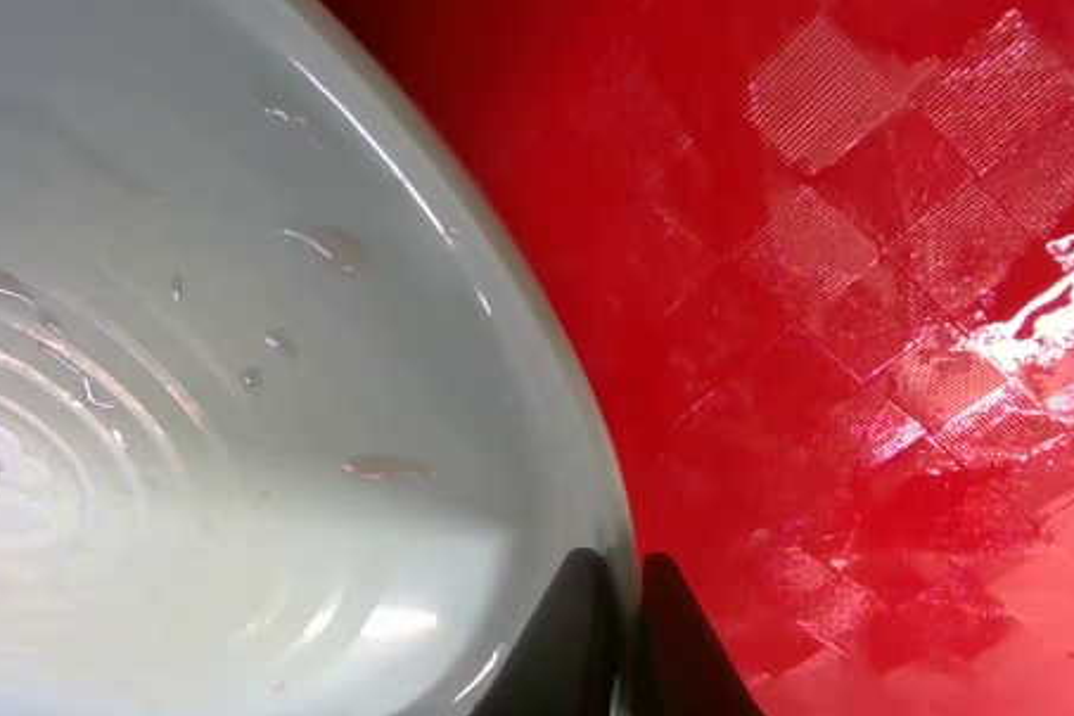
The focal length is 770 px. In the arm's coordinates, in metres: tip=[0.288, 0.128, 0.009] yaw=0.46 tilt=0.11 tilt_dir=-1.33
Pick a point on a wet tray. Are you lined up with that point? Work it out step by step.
Wet tray: pixel (1006, 240)
Where the gripper would land: (620, 517)
Gap right in the picture ~ 0.044 m
Gap up in the picture ~ 0.041 m
Picture right, in the arm's axes = (cos(yaw), sin(yaw)) = (cos(0.46), sin(0.46)) = (0.896, 0.444)
Picture up, in the arm's axes = (-sin(yaw), cos(yaw)) = (-0.444, 0.896)
Move = gap right * picture right + gap up * picture up = 0.044 * (0.896, 0.444) + 0.041 * (-0.444, 0.896) = (0.021, 0.056) m
Goal = tip + move = (0.288, 0.128) + (0.021, 0.056) = (0.309, 0.184) m
Distance to move = sqrt(0.021**2 + 0.056**2) = 0.060 m
Lined up (within 0.02 m)? 0.060 >= 0.02, so no
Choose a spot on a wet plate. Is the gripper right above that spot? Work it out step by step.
Wet plate: pixel (155, 361)
Where the gripper would land: (620, 517)
Gap right in the picture ~ -0.061 m
Gap up in the picture ~ 0.021 m
Picture right, in the arm's axes = (cos(yaw), sin(yaw)) = (cos(0.46), sin(0.46)) = (0.896, 0.444)
Picture up, in the arm's axes = (-sin(yaw), cos(yaw)) = (-0.444, 0.896)
Move = gap right * picture right + gap up * picture up = -0.061 * (0.896, 0.444) + 0.021 * (-0.444, 0.896) = (-0.064, -0.008) m
Goal = tip + move = (0.288, 0.128) + (-0.064, -0.008) = (0.224, 0.120) m
Distance to move = sqrt((-0.064)**2 + (-0.008)**2) = 0.064 m
Lined up (within 0.02 m)? 0.064 >= 0.02, so no
